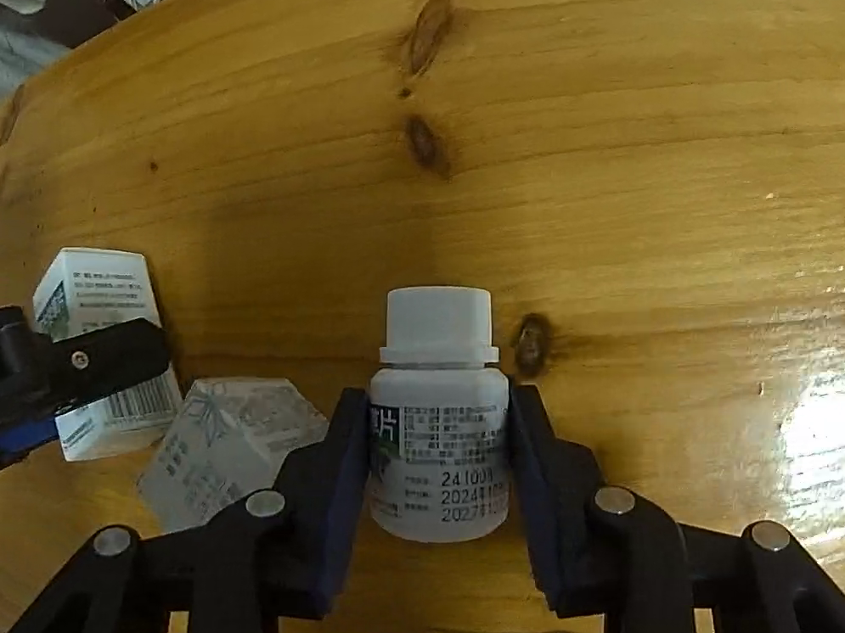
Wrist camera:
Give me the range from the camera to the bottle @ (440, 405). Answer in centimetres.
around 10.1 cm
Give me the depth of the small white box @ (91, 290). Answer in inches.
around 5.5 in
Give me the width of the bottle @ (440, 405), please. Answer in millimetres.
around 28 mm
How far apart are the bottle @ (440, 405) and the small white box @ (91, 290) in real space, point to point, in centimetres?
around 11.9 cm
